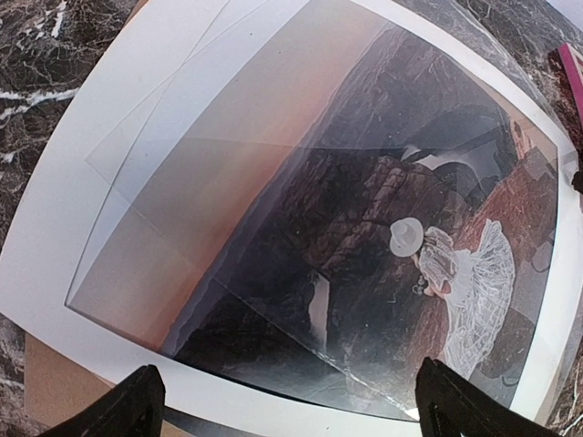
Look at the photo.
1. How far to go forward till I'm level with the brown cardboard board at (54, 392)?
7 millimeters.
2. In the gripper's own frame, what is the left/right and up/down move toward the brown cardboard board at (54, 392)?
Move 126 millimeters to the left and 46 millimeters down.
